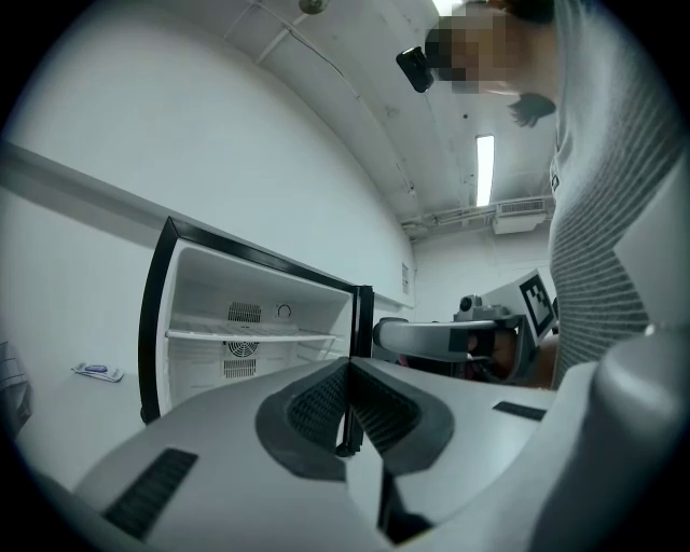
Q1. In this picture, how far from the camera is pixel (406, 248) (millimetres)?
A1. 3232 mm.

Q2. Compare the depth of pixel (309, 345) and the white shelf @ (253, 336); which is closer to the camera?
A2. The white shelf @ (253, 336).

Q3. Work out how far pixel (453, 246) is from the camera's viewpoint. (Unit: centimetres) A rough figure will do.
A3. 313 cm.

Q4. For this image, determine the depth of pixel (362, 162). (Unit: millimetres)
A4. 1958 mm.

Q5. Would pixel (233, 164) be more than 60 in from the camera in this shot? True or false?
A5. False.

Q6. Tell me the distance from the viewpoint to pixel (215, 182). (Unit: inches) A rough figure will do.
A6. 26 in.

